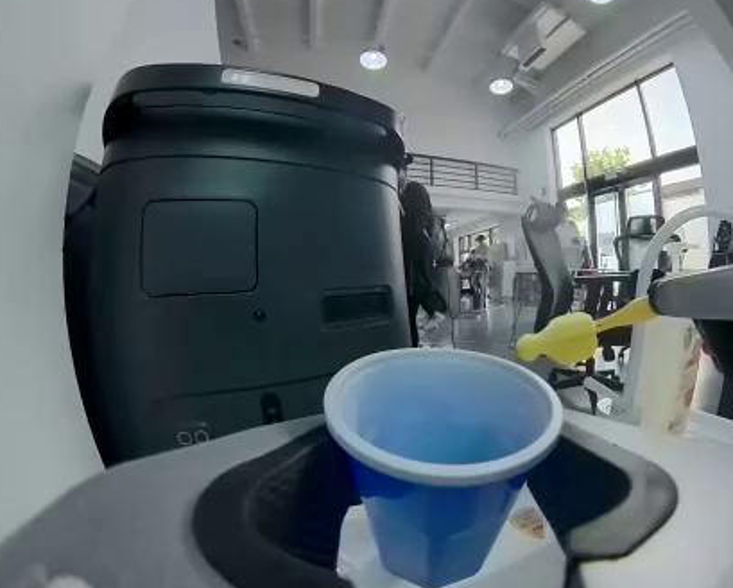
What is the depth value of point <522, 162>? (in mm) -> About 5444 mm.
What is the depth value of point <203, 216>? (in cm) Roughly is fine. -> 34 cm.
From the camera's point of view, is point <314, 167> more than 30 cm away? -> yes
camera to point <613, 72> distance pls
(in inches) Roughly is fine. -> Maybe 100 in.
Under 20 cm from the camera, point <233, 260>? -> no
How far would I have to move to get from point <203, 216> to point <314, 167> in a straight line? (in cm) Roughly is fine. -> About 17 cm.
